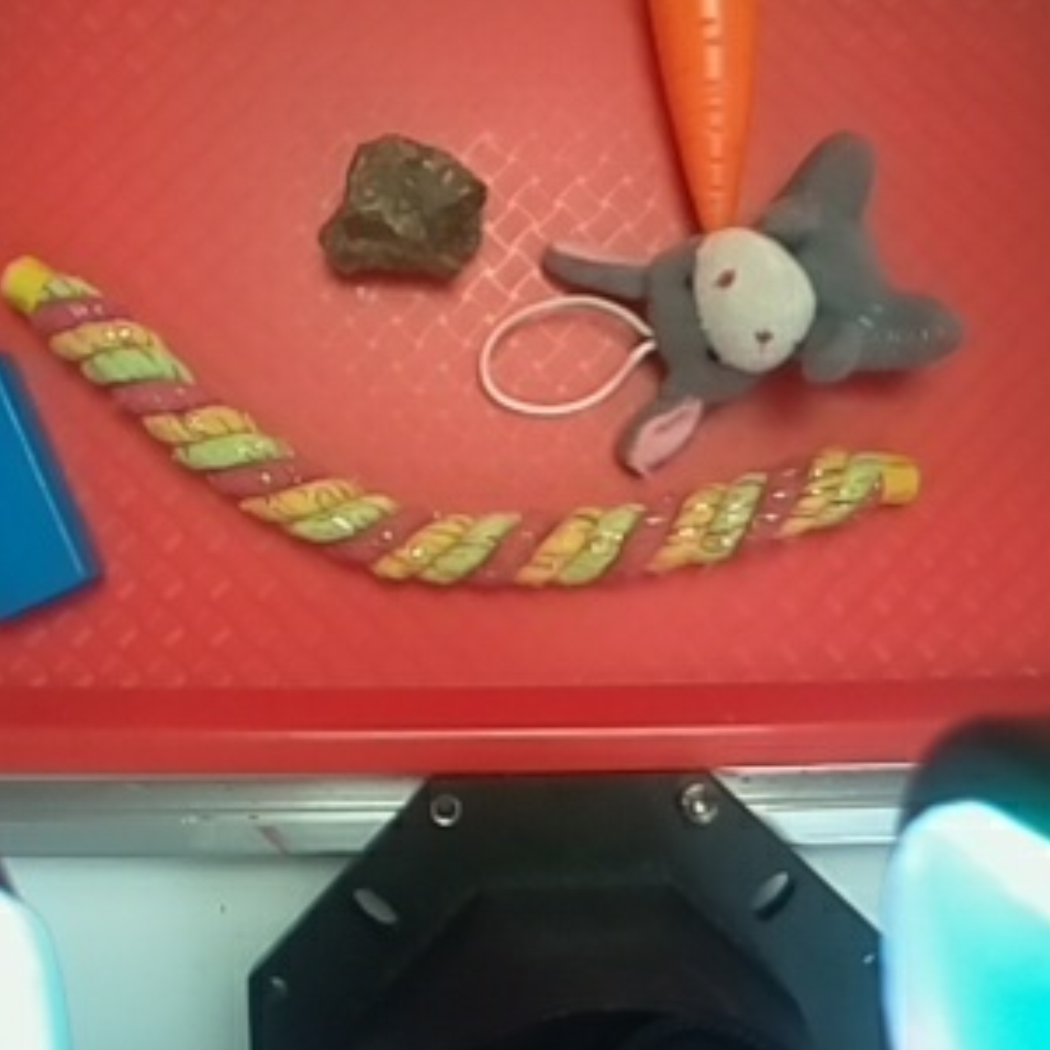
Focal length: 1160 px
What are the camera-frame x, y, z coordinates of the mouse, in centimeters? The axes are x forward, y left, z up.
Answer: (24.5, -6.1, 3.8)
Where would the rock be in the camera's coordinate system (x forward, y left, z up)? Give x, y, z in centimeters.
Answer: (25.6, 1.8, 6.1)
